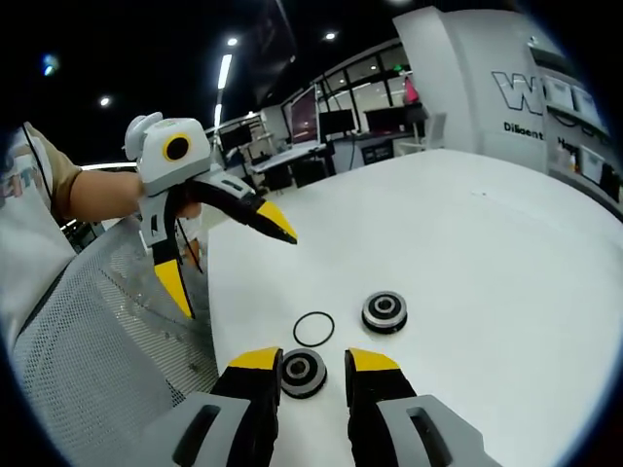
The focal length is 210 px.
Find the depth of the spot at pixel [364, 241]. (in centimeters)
30.9 centimeters.
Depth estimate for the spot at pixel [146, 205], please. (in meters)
0.148 meters.
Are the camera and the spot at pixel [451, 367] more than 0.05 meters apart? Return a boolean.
True
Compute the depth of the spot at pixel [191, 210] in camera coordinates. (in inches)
8.4 inches.
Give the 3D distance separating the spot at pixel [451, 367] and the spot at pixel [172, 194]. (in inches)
12.1 inches.
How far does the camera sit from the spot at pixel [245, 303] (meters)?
0.256 meters.
